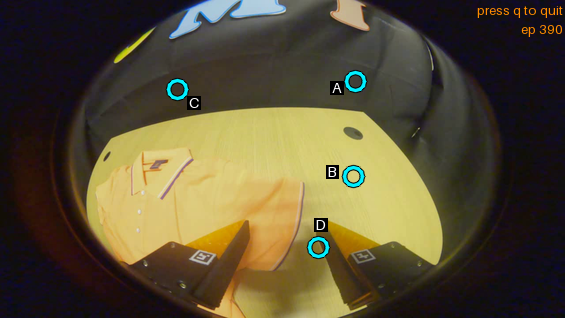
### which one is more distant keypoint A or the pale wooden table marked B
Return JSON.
{"estimate": "keypoint A"}

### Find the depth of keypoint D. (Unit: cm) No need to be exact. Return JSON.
{"estimate_cm": 14}

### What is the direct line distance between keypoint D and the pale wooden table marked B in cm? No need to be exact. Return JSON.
{"estimate_cm": 14}

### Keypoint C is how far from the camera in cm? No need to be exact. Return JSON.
{"estimate_cm": 28}

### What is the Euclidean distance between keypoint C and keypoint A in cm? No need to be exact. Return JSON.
{"estimate_cm": 55}

